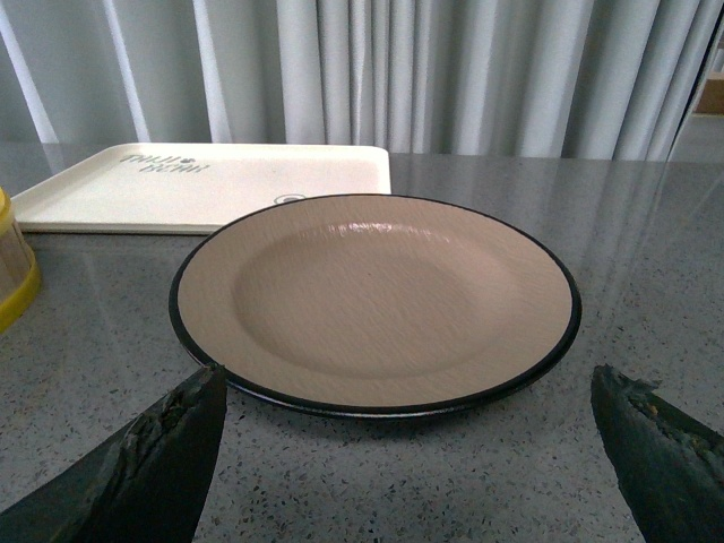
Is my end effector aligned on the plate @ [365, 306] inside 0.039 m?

No

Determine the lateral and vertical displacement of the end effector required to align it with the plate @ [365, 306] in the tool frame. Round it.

Left: 0.01 m and down: 0.09 m

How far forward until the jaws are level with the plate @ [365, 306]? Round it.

0.16 m

